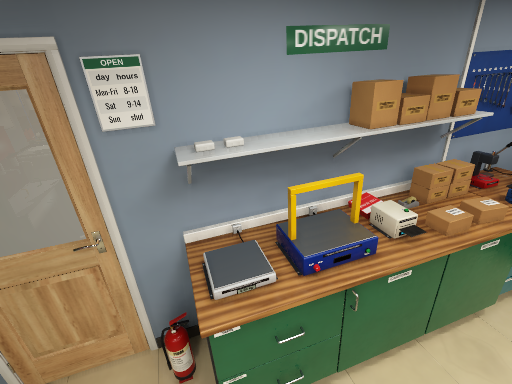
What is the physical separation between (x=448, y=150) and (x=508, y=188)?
20.52 inches

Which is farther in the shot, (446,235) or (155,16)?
(446,235)

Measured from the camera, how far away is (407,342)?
6.289ft

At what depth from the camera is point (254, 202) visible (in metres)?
1.793

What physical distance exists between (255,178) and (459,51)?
5.624ft

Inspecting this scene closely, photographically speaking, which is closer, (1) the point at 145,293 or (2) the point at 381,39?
(2) the point at 381,39

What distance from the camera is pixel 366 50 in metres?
1.636

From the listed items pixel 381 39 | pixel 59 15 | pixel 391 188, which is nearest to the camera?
pixel 59 15

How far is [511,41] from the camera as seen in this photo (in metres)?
1.989

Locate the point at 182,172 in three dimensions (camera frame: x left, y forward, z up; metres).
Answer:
(0.433, 1.552, 0.115)

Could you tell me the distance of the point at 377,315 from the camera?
5.074ft

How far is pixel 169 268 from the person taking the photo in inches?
69.84

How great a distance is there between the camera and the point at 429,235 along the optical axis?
1.614 m

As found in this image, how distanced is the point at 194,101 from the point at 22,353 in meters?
1.908

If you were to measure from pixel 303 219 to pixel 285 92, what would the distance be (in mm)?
777

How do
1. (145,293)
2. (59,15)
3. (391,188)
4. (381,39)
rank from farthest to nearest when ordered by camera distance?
1. (391,188)
2. (145,293)
3. (381,39)
4. (59,15)

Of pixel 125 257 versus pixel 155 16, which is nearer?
pixel 155 16

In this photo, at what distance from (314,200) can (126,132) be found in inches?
51.50

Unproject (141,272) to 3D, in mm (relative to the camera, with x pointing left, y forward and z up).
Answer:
(746, 1717, -525)

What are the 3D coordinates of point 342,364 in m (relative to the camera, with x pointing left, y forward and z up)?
(-0.536, 1.631, -1.068)

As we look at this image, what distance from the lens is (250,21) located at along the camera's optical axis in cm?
136.5

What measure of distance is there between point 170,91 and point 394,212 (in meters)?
1.468

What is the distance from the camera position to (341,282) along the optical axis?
4.308ft
